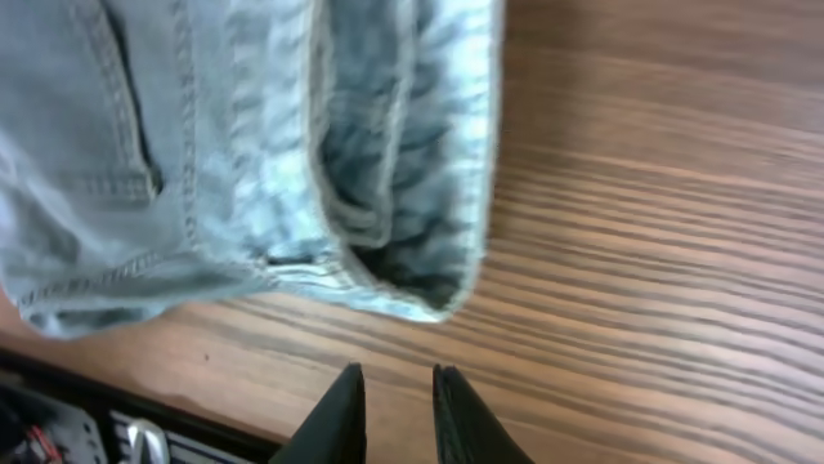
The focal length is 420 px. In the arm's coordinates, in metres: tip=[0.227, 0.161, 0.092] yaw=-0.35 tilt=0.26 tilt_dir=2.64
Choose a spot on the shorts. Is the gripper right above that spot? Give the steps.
Shorts: at (385, 168)
Spot straight below the gripper: (463, 235)
Gap right in the image ≈ -0.035 m
Gap up in the image ≈ 0.024 m
Image right, in the arm's axes = (cos(yaw), sin(yaw)) = (cos(-0.35), sin(-0.35)) = (0.939, -0.343)
Image up, in the arm's axes = (-sin(yaw), cos(yaw)) = (0.343, 0.939)
Move = gap right · image right + gap up · image up = -0.035 · (0.939, -0.343) + 0.024 · (0.343, 0.939) = (-0.025, 0.035) m
Target = tip + move = (0.227, 0.161) + (-0.025, 0.035) = (0.202, 0.196) m
Distance to move = √((-0.025)² + 0.035²) = 0.043 m
Lined up (within 0.02 m)? 0.043 ≥ 0.02, so no
